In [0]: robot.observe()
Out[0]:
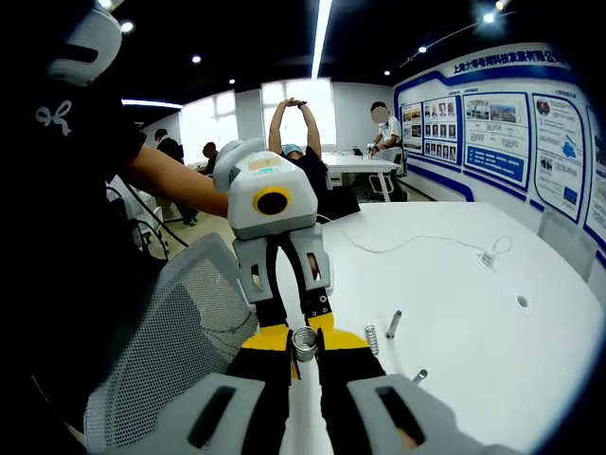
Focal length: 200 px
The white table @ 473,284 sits 33 cm from the camera.
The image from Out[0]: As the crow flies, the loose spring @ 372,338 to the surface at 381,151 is 281 cm.
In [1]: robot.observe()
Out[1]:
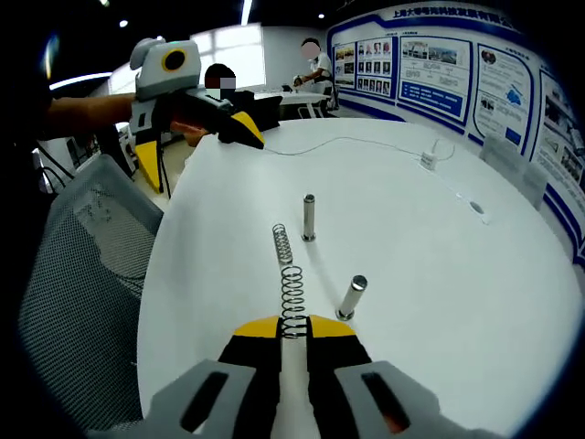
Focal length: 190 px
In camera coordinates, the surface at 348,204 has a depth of 28 cm.
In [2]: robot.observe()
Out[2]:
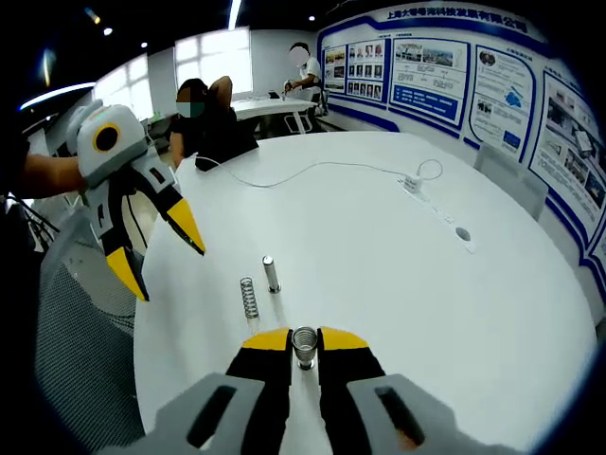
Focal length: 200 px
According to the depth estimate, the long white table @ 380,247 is 30 cm from the camera.
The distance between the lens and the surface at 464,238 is 31 cm.
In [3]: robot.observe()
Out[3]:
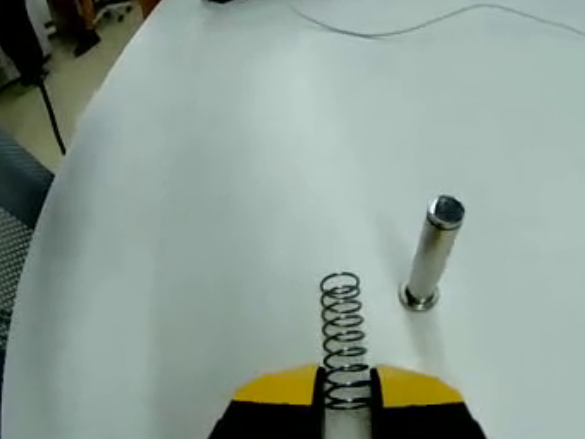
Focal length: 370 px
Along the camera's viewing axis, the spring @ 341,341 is 14 cm out.
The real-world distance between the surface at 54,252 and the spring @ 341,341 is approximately 17 cm.
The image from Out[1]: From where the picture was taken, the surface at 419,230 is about 23 cm away.
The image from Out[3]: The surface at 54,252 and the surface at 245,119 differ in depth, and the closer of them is the surface at 54,252.
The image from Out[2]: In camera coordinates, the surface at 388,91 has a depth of 211 cm.
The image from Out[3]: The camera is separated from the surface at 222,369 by 14 cm.
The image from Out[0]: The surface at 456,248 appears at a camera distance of 47 cm.
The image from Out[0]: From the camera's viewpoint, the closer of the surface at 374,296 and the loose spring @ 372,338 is the loose spring @ 372,338.
